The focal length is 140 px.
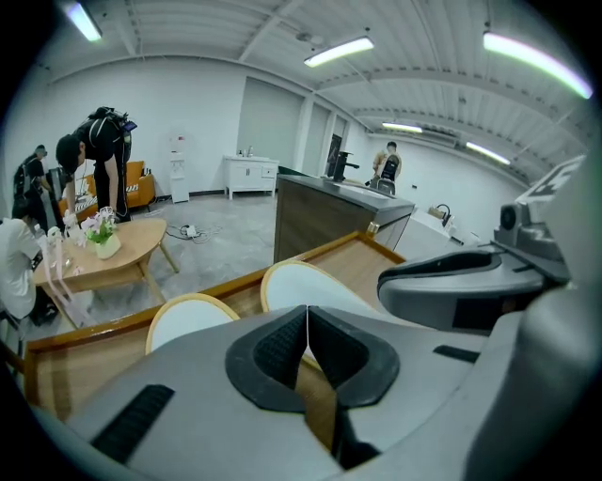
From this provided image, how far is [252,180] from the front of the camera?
8.391ft

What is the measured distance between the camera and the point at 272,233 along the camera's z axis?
167.7 cm

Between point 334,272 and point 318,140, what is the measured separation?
175.88 inches

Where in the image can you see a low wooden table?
(102, 259)

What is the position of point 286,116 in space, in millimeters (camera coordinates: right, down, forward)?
(-447, -2886, 2690)

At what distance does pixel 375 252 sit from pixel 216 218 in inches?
78.06

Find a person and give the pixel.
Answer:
(99,159)

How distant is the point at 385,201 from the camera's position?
49.3 centimetres

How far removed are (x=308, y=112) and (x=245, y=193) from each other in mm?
2538

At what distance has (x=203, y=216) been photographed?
66.94 inches

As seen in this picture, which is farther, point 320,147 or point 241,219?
point 320,147

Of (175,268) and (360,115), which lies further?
(360,115)

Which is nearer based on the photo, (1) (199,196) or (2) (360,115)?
(1) (199,196)

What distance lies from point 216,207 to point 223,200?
366 millimetres

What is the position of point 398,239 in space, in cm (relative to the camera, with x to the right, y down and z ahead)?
(68.7, -0.3, 94.9)

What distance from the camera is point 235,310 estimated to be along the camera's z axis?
139 millimetres

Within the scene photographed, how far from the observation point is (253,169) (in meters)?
2.448

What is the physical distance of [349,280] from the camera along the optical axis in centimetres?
22.7

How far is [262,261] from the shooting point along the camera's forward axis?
1.222m
